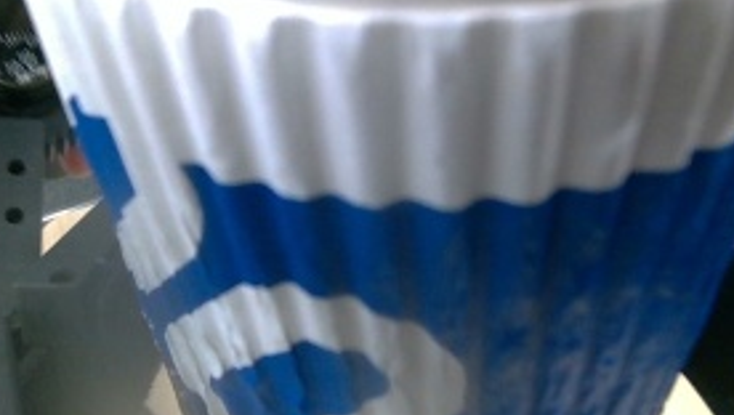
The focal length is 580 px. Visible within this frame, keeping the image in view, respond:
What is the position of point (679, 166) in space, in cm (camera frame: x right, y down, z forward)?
(2.5, -0.3, 4.7)

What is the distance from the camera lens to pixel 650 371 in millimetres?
65

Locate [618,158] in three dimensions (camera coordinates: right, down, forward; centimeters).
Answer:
(1.9, -0.4, 4.5)

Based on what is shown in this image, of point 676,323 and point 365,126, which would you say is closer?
point 365,126

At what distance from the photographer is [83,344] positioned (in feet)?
0.21

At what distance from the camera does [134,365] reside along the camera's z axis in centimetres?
7.5

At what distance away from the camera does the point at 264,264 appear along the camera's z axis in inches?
1.99

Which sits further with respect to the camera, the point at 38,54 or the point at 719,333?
the point at 38,54

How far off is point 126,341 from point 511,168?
53 millimetres

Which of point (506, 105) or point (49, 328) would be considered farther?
point (49, 328)

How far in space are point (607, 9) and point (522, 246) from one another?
0.065 feet

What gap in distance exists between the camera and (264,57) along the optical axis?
3.9 cm

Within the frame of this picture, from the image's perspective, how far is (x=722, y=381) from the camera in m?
0.08

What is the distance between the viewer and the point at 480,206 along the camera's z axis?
0.05 m

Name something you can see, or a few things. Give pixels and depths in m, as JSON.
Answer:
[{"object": "blue cup wall", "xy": [480, 285], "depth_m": 0.051}]

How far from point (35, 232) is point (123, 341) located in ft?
0.20

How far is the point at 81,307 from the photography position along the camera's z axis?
64 mm
